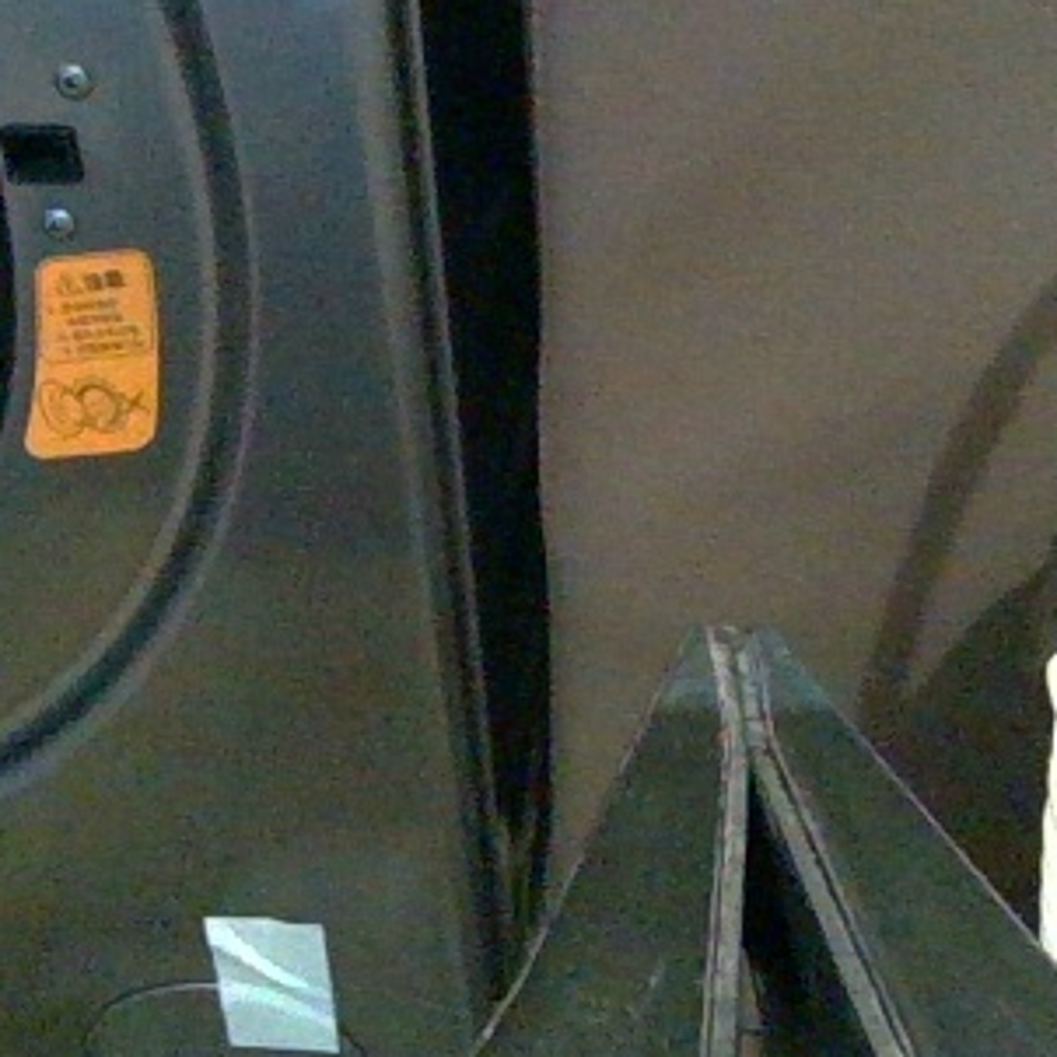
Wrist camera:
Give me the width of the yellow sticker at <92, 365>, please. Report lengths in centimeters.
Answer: roughly 3.4 cm
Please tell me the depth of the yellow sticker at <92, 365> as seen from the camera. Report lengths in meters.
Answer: Roughly 0.370 m.
